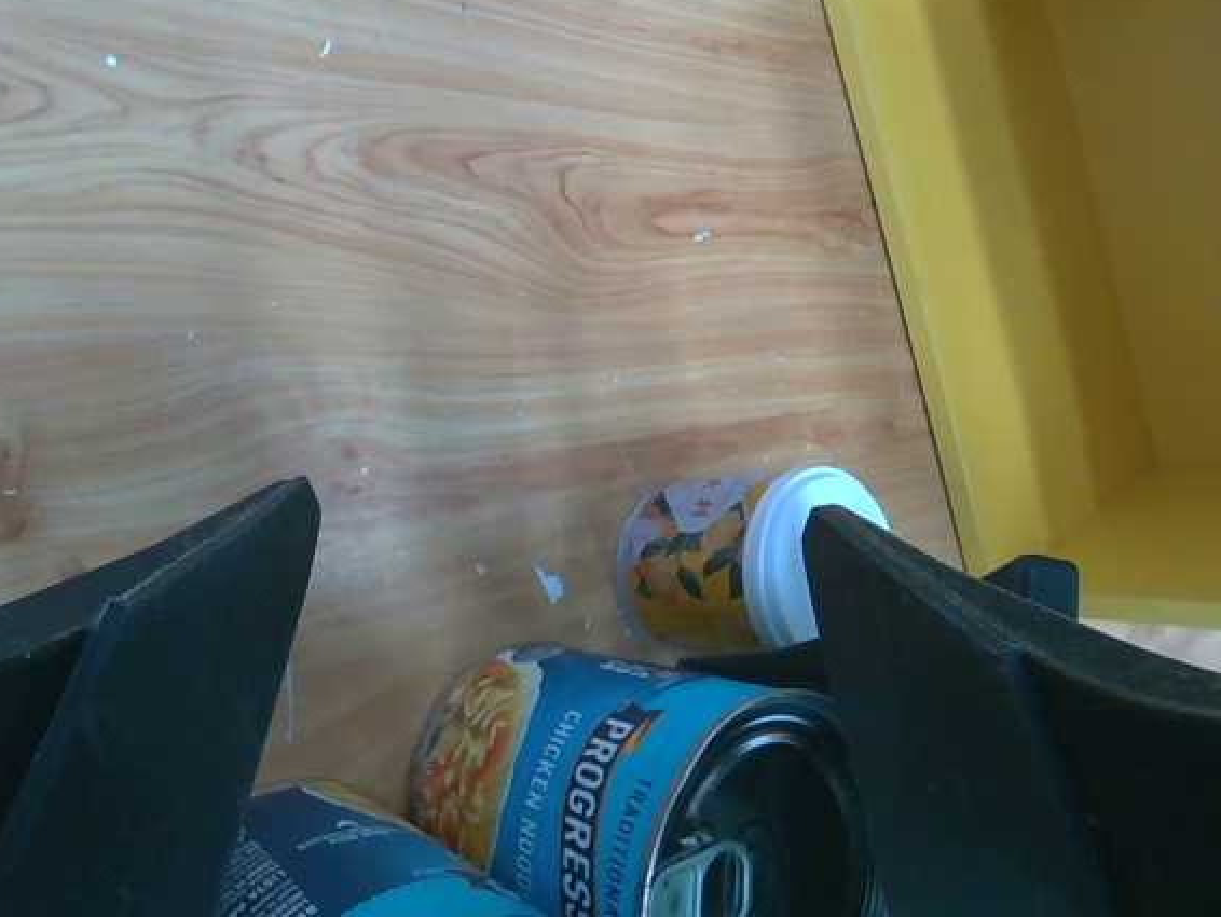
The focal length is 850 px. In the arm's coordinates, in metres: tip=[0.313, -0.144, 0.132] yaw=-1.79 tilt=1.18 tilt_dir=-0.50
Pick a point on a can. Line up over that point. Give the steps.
Can: at (613, 786)
Spot straight below the gripper: (328, 539)
Error right in the picture: about 0.039 m
Error up in the picture: about -0.056 m
Picture right, in the arm's axes = (cos(yaw), sin(yaw)) = (cos(-1.79), sin(-1.79)) = (-0.217, -0.976)
Picture up, in the arm's axes = (-sin(yaw), cos(yaw)) = (0.976, -0.217)
Move = error right * picture right + error up * picture up = 0.039 * (-0.217, -0.976) + (-0.056) * (0.976, -0.217) = (-0.063, -0.026) m
Goal = tip + move = (0.313, -0.144) + (-0.063, -0.026) = (0.250, -0.170) m
Length of the move = sqrt((-0.063)^2 + (-0.026)^2) = 0.068 m
Lined up before the move (within 0.02 m)? 0.068 >= 0.02, so no
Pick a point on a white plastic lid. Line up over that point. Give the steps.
White plastic lid: at (775, 570)
Spot straight below the gripper: (328, 539)
Error right in the picture: about 0.112 m
Error up in the picture: about -0.006 m
Picture right, in the arm's axes = (cos(yaw), sin(yaw)) = (cos(-1.79), sin(-1.79)) = (-0.217, -0.976)
Picture up, in the arm's axes = (-sin(yaw), cos(yaw)) = (0.976, -0.217)
Move = error right * picture right + error up * picture up = 0.112 * (-0.217, -0.976) + (-0.006) * (0.976, -0.217) = (-0.030, -0.108) m
Goal = tip + move = (0.313, -0.144) + (-0.030, -0.108) = (0.283, -0.252) m
Length of the move = sqrt((-0.030)^2 + (-0.108)^2) = 0.112 m
Lined up before the move (within 0.02 m)? 0.112 >= 0.02, so no
